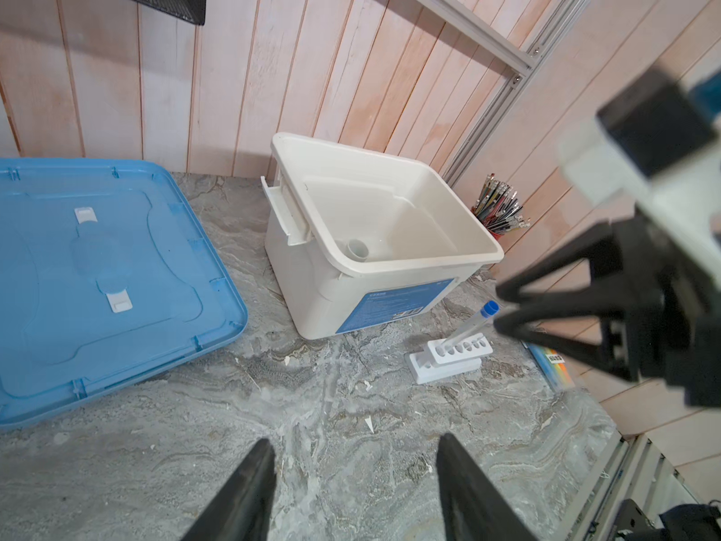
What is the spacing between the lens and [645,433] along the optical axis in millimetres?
657

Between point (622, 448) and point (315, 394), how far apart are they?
2.105 ft

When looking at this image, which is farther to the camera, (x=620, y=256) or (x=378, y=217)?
(x=378, y=217)

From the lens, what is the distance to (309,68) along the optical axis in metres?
0.530

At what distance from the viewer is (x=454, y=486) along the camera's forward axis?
76mm

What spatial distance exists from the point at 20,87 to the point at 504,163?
0.928 metres

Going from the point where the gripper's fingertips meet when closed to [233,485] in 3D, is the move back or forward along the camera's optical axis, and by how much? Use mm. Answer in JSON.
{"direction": "back", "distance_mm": 21}

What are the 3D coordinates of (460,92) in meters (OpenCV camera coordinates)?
(0.239, -0.399, 0.745)

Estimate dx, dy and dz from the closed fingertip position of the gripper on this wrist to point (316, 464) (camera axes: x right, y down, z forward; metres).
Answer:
(-0.047, 0.148, 0.238)

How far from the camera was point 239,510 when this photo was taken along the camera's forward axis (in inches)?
2.57

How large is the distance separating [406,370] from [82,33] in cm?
58.9

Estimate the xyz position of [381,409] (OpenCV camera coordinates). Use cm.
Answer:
(2.8, 17.8, 41.0)

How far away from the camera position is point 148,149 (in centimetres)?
48.2

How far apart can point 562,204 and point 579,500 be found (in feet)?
1.878

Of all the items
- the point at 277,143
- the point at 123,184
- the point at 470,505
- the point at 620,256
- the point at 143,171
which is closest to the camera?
the point at 470,505

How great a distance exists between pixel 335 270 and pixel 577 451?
54.8 centimetres

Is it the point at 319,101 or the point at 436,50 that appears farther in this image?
the point at 436,50

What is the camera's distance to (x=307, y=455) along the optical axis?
0.332 metres

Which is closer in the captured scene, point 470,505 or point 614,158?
point 470,505

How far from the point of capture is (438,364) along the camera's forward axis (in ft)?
1.452

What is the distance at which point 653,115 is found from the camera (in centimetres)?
12.3

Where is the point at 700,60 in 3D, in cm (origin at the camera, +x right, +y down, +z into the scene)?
(61.0, -35.2, 56.7)

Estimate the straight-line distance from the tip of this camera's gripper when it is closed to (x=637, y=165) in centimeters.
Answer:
16.0

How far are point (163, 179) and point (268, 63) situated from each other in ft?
0.791

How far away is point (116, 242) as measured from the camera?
38.4cm

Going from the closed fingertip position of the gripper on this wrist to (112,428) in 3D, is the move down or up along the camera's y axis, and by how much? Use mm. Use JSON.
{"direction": "down", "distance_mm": 84}

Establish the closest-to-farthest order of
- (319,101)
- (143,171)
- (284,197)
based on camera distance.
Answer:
(284,197), (143,171), (319,101)
